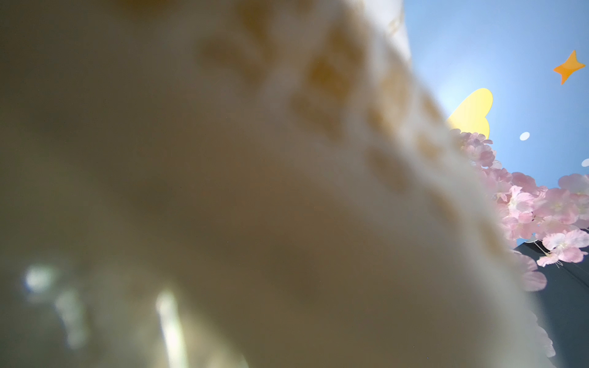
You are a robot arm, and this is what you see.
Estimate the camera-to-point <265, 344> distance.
64 mm or so.
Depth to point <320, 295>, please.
It's 77 mm away.
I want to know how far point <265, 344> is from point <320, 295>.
24 mm
